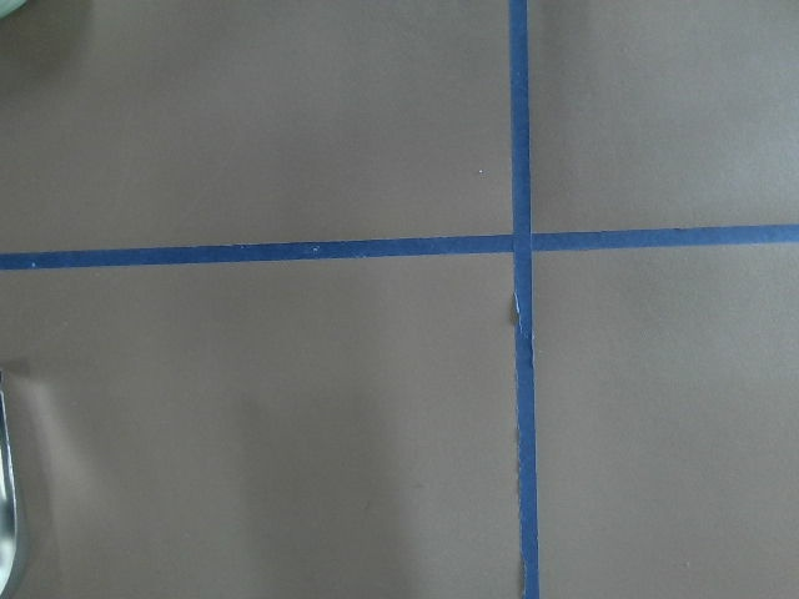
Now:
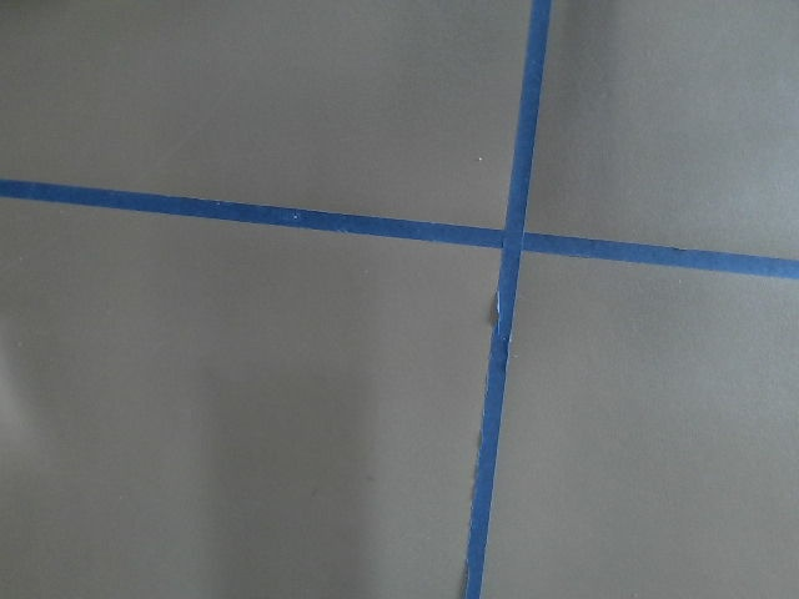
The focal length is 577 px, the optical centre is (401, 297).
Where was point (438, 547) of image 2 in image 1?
[493, 542]
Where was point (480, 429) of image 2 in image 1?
[516, 425]
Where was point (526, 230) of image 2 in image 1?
[533, 231]
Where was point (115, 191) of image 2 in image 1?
[145, 249]
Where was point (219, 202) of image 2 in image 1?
[242, 246]
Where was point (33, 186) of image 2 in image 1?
[68, 255]
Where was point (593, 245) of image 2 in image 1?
[599, 236]
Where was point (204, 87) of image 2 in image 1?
[214, 141]
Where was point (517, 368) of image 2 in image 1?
[543, 363]
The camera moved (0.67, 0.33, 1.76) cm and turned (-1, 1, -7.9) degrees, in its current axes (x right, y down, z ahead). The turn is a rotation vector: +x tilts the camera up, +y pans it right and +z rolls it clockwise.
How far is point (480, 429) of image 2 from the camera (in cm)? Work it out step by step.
Match in image 1: (516, 425)
Lens distortion: small
Without the rotation = (516, 425) rotated by (1, -1, 7.9) degrees = (487, 428)
Disparity in x = 487 - 480 = 7 px, too small to triangulate
Depth by eye ≈ 31.6 cm
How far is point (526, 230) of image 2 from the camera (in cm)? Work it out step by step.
Match in image 1: (533, 231)
Lens distortion: small
Without the rotation = (533, 231) rotated by (1, -1, 7.9) degrees = (531, 239)
Disparity in y = 239 - 230 = 9 px, too small to triangulate
Depth by eye ≈ 31.0 cm
